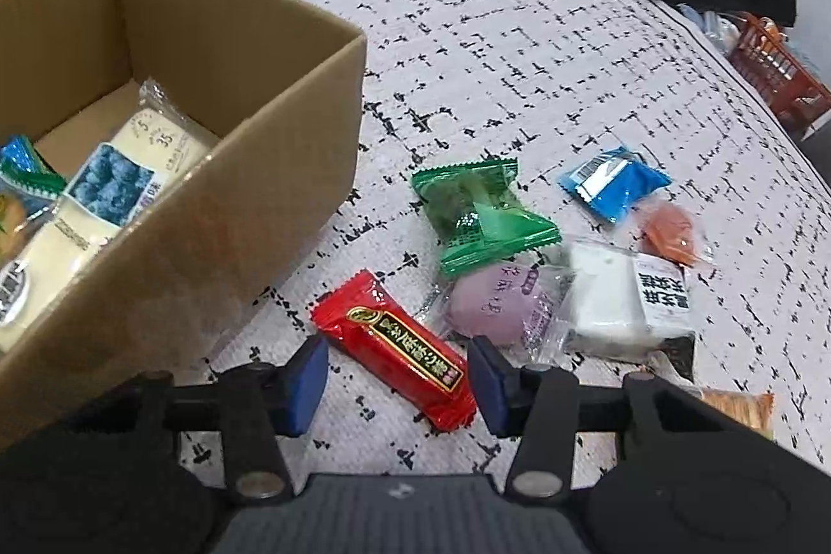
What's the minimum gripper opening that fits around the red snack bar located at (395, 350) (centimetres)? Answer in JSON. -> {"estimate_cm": 2.5}
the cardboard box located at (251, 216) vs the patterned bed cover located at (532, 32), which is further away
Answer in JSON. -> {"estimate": "patterned bed cover"}
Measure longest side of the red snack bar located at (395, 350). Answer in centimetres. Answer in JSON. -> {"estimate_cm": 7.0}
